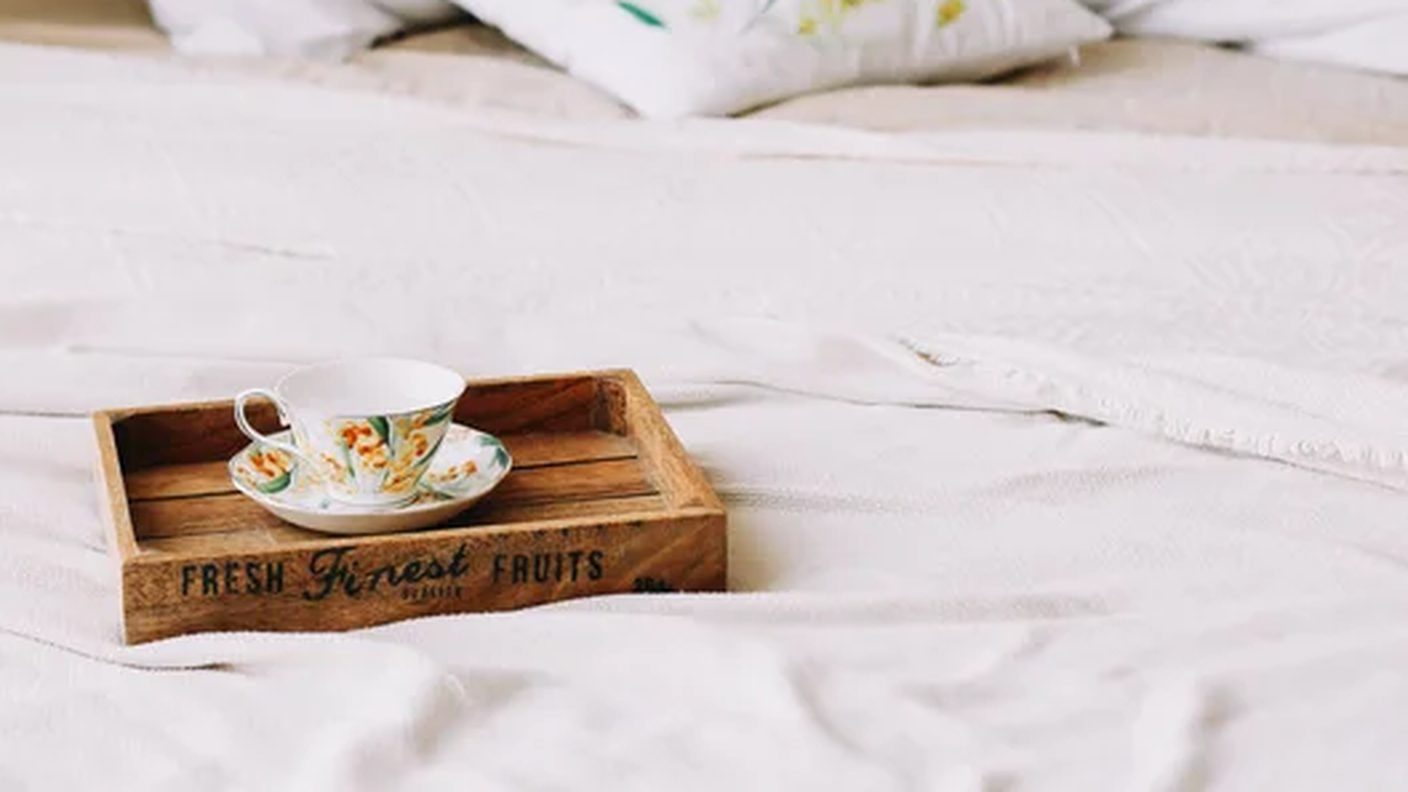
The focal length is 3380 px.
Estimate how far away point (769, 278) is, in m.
2.177
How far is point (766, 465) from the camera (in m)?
1.907
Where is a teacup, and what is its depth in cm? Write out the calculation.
Position in the image: (361, 425)
Endpoints: (236, 422), (452, 420)
Apparent span = √((452 - 236)² + (422 - 420)²) = 216 px
True span ≈ 11.5 cm
Distance = focal length · true span / apparent span = 3380 · 11.5 / 216 = 180.0 cm
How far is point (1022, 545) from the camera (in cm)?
181.6
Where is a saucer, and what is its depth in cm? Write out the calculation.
Position in the image: (425, 510)
Endpoints: (244, 494), (505, 476)
Apparent span = √((505 - 244)² + (494 - 476)²) = 262 px
True span ≈ 14.2 cm
Distance = focal length · true span / apparent span = 3380 · 14.2 / 262 = 183.2 cm
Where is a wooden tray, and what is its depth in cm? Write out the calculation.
Position in the image: (478, 558)
Endpoints: (110, 542), (718, 500)
Apparent span = √((718 - 110)² + (542 - 500)²) = 609 px
True span ≈ 31.8 cm
Distance = focal length · true span / apparent span = 3380 · 31.8 / 609 = 176.5 cm
